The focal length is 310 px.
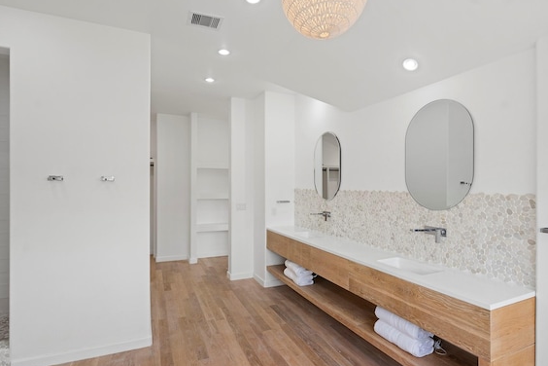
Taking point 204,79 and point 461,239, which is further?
point 204,79

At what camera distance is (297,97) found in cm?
445

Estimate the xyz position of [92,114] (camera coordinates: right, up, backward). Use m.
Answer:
(-1.52, 0.57, -2.54)

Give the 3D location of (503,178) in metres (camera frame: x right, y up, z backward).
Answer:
(1.48, 0.03, -1.99)

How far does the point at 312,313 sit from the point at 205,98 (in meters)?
3.36

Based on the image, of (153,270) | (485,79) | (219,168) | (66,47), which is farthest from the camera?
(219,168)

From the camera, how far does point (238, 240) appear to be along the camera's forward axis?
4654 mm

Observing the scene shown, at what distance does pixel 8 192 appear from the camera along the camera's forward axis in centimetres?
317

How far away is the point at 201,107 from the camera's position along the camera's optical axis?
5.22m

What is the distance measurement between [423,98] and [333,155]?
1.30 meters

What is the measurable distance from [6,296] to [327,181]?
3656 mm

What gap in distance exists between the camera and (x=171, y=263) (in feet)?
18.2

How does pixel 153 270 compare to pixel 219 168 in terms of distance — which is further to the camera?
pixel 219 168

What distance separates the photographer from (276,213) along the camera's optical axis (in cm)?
435

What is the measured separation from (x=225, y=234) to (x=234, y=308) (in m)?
2.67

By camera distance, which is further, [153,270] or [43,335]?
[153,270]

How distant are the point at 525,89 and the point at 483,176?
585 mm

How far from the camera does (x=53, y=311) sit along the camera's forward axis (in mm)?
2401

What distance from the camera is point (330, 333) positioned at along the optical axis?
2.98 m

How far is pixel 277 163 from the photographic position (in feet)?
14.3

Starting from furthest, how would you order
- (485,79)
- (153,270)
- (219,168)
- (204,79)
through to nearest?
(219,168) → (153,270) → (204,79) → (485,79)

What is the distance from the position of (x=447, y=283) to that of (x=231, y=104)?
3701 mm

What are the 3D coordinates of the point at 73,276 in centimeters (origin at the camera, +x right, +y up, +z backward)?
(-162, -75, -246)
